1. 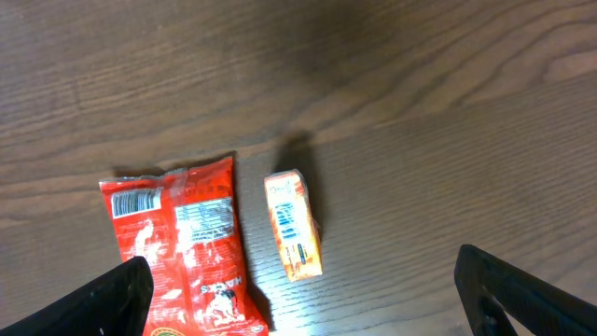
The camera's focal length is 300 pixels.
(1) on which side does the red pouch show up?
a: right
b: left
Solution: b
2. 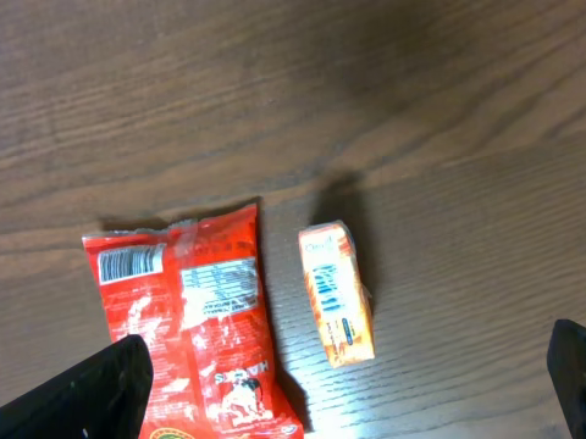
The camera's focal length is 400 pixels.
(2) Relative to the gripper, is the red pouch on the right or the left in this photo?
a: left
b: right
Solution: a
